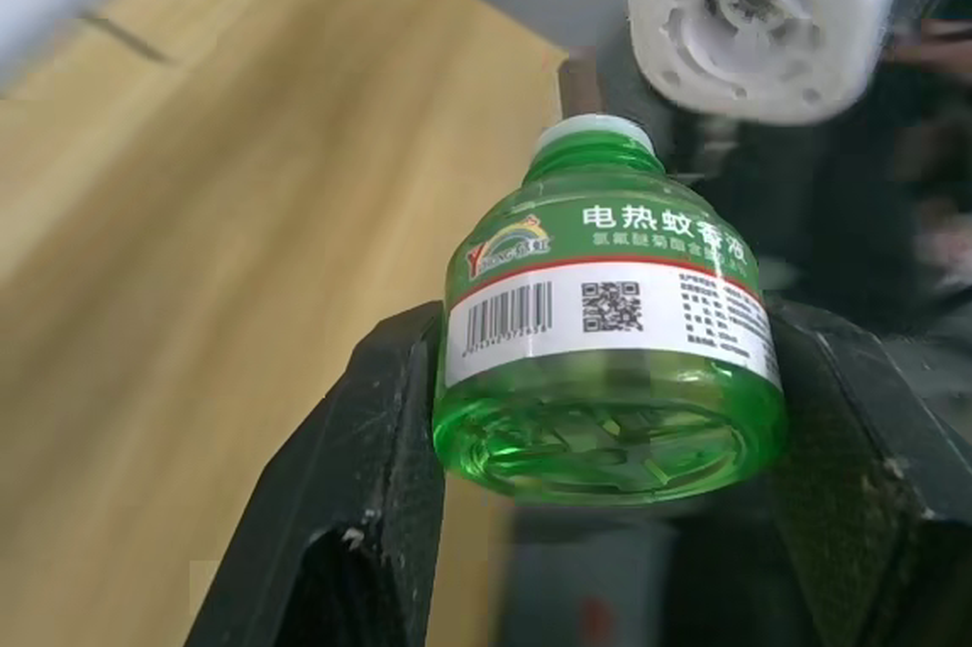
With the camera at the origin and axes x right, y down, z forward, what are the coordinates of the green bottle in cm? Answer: (0.7, 1.1, 6.6)
